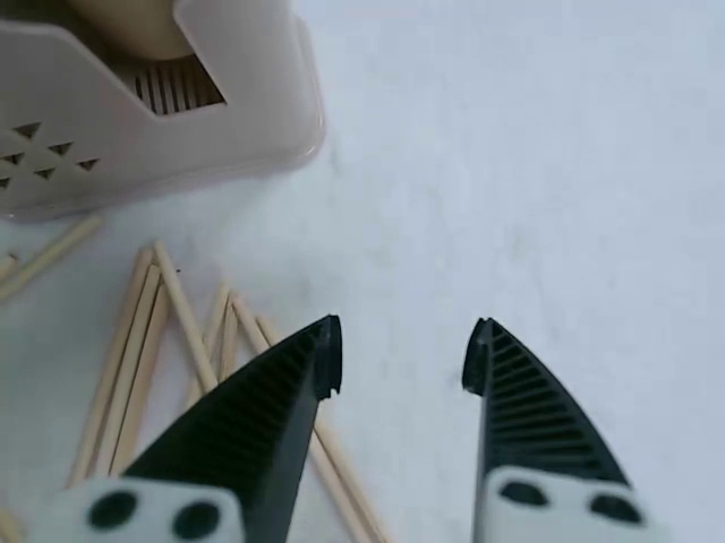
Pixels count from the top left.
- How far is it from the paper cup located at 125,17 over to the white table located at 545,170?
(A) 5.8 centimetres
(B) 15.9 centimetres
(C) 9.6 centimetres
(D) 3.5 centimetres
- B
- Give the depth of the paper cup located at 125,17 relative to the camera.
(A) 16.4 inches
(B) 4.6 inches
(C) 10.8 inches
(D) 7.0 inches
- B
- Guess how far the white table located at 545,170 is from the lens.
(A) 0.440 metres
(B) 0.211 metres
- B
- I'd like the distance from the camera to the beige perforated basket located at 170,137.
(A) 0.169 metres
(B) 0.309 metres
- A
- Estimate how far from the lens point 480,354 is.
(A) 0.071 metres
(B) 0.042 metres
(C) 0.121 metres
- C
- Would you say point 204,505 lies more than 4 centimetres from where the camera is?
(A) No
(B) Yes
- B
